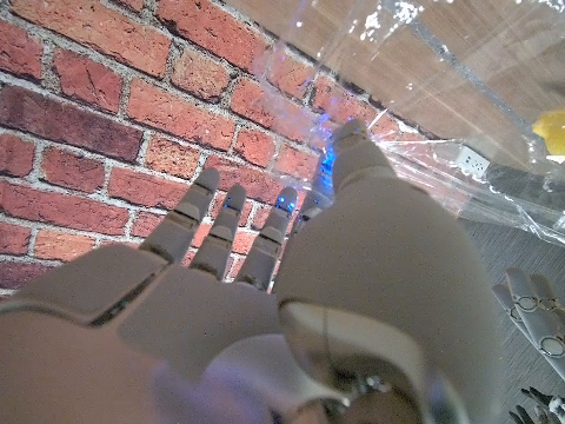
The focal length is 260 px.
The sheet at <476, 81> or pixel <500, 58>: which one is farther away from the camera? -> the sheet at <476, 81>
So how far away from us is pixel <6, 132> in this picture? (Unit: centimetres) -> 35.9 cm
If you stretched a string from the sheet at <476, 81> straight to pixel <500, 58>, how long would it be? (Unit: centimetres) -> 7.3 cm
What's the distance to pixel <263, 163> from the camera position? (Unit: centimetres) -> 55.0 cm
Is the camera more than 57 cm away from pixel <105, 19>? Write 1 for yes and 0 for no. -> 0
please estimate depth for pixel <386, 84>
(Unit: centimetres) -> 48.1 cm
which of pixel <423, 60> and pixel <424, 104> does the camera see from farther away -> pixel <424, 104>
